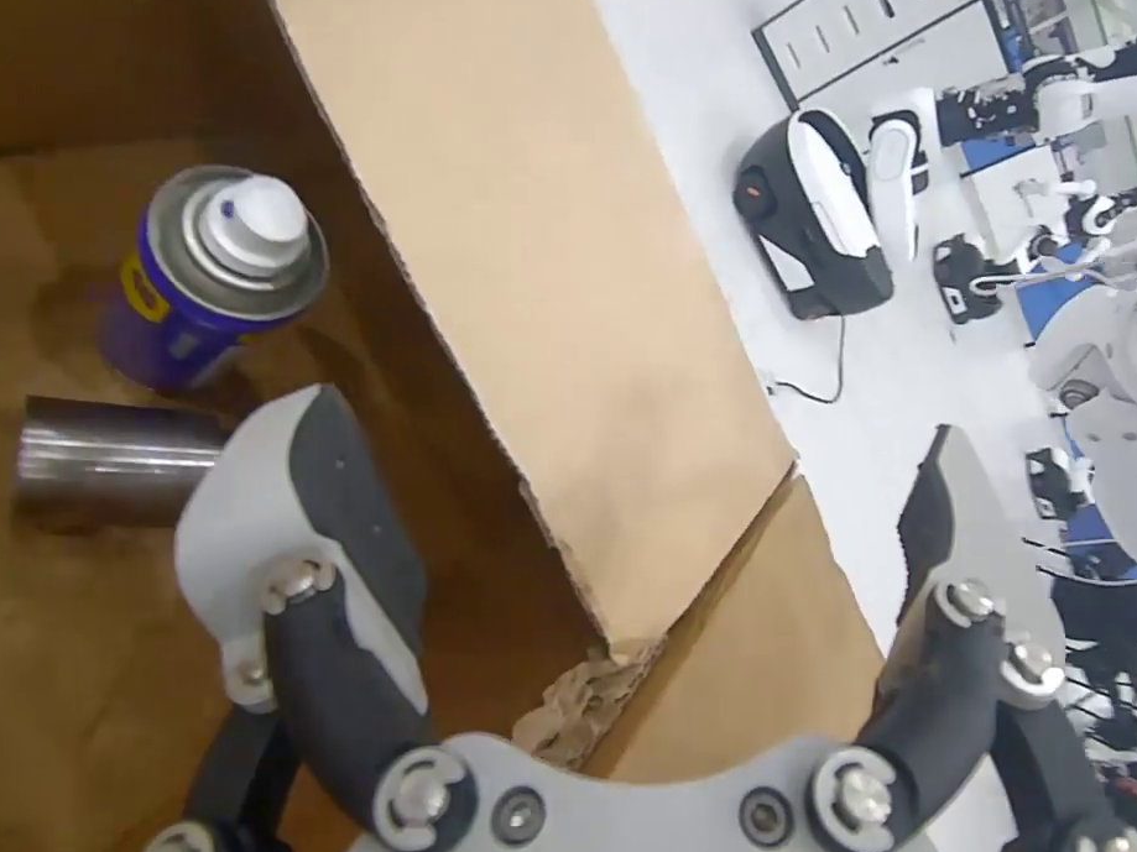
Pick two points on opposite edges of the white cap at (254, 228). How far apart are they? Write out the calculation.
Real size ≈ 2.6 cm
Endpoints: (232, 183), (276, 271)
Size in the image = √((276 − 232)² + (271 − 183)²) = 98 px
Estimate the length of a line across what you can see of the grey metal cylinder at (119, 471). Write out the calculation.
Real size ≈ 3.8 cm
Endpoints: (116, 524), (124, 405)
Size in the image = √((124 − 116)² + (524 − 405)²) = 119 px
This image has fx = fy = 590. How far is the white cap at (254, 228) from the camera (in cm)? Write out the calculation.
Depth = focal length × real size / size in the image = 590 × 2.6 / 98 = 15.7 cm
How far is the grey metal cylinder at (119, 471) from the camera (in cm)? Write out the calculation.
Depth = focal length × real size / size in the image = 590 × 3.8 / 119 = 18.8 cm
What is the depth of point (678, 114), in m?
1.908
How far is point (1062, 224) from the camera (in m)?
4.184
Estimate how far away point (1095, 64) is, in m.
1.534
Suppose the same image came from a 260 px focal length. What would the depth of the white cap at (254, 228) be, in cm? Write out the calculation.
Depth = focal length × real size / size in the image = 260 × 2.6 / 98 = 6.9 cm
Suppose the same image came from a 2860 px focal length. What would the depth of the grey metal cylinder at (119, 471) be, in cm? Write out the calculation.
Depth = focal length × real size / size in the image = 2860 × 3.8 / 119 = 91.3 cm
